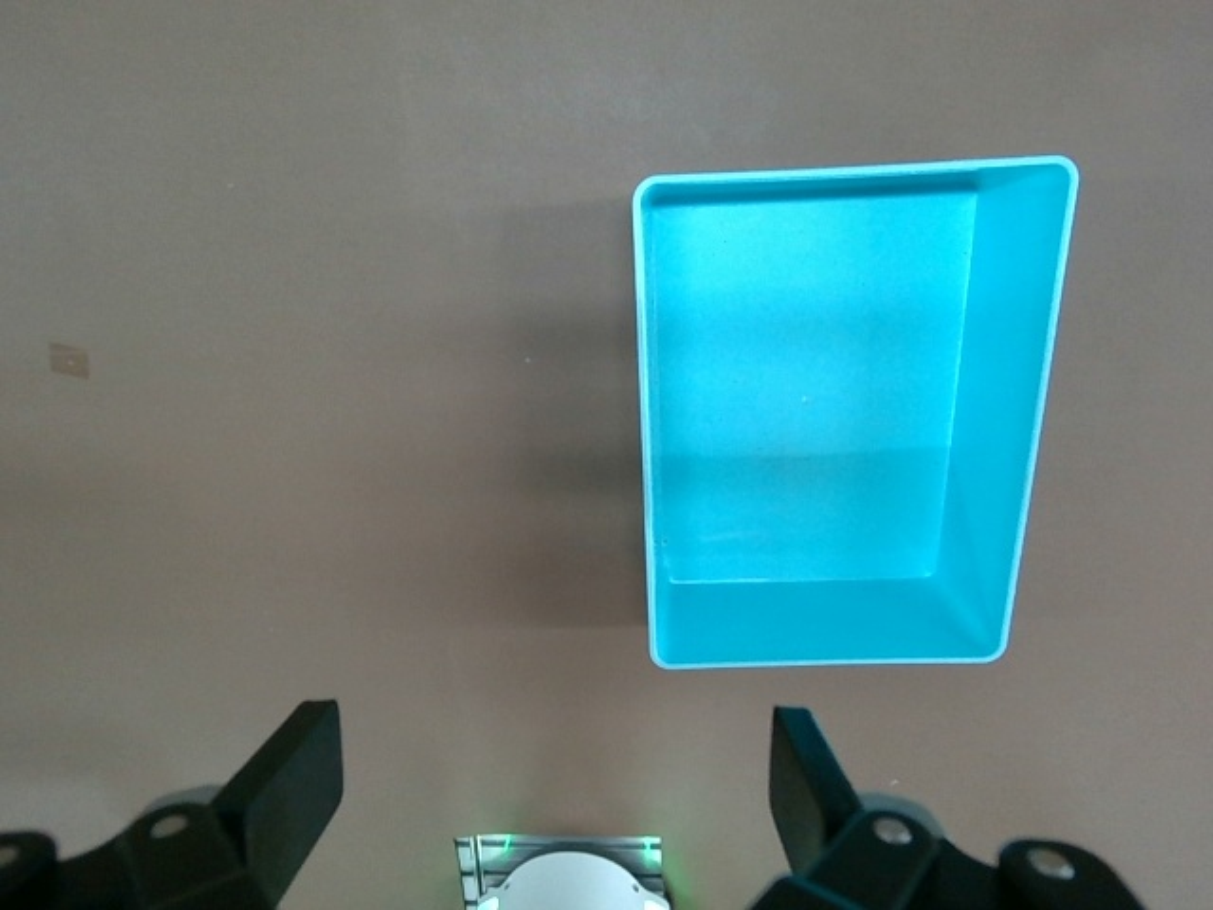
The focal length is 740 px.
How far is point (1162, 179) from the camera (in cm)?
47.9
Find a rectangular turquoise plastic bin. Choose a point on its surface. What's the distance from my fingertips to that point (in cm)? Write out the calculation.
Where the fingertips would meet: at (562, 725), depth ≈ 16.4 cm
Rectangular turquoise plastic bin: at (848, 323), depth ≈ 51.9 cm
Ahead = object depth − fingertip depth = 51.9 − 16.4 = 35.5 cm
Right of the fingertips ≈ 17.9 cm
Down from the fingertips ≈ -15.5 cm
Distance = √(ahead² + right² + down²) = √(35.5² + 17.9² + (-15.5)²) = 42.7 cm
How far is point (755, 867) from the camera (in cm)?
69.8
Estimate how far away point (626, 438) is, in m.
0.556
